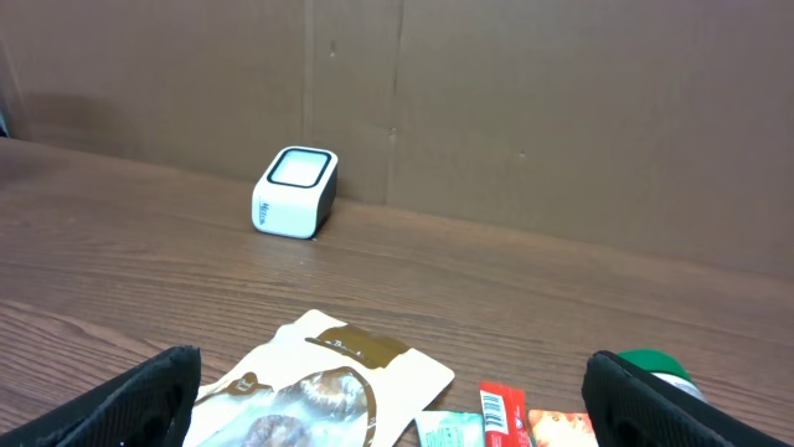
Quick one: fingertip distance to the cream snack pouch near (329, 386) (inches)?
8.3 inches

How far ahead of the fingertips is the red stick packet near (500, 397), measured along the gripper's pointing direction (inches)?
5.2 inches

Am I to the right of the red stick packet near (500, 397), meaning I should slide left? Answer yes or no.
No

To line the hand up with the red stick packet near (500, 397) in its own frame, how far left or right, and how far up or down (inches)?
2.9 inches right and 6.1 inches down

